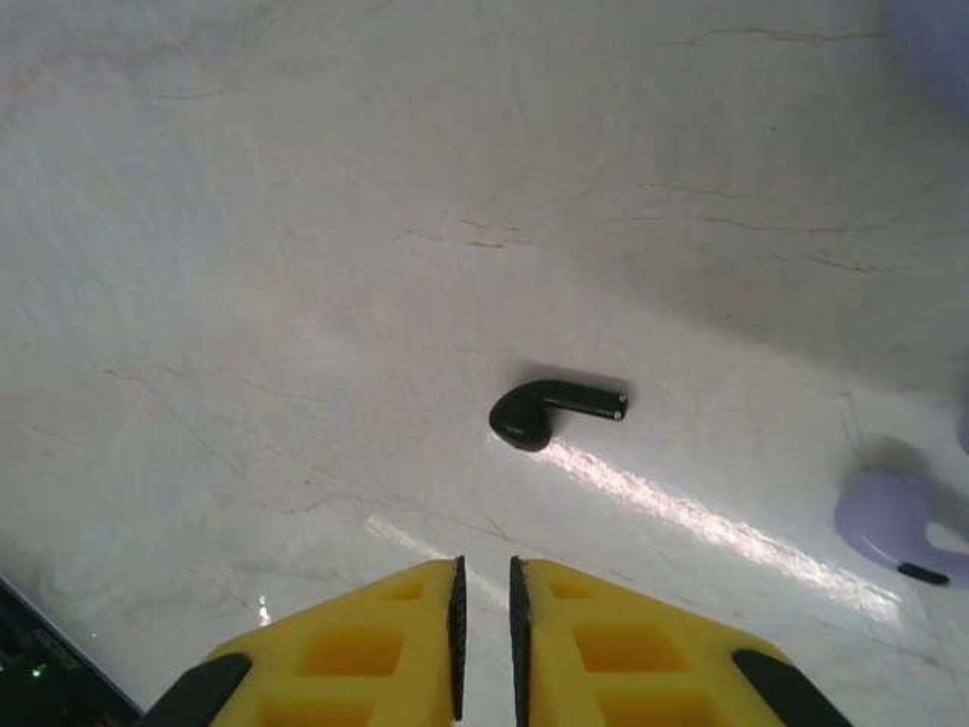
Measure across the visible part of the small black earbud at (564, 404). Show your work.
Real size ≈ 2.7 cm
Edges: (495, 431), (604, 390)
Apparent size = √((604 − 495)² + (431 − 390)²) = 116 px
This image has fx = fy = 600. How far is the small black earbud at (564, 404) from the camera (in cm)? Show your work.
Distance = focal length × real size ÷ apparent size = 600 × 2.7 ÷ 116 = 14.0 cm
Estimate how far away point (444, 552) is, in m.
0.180
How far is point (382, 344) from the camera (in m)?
0.167
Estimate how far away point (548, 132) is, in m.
0.125
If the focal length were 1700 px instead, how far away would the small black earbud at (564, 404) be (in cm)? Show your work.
Distance = focal length × real size ÷ apparent size = 1700 × 2.7 ÷ 116 = 39.6 cm
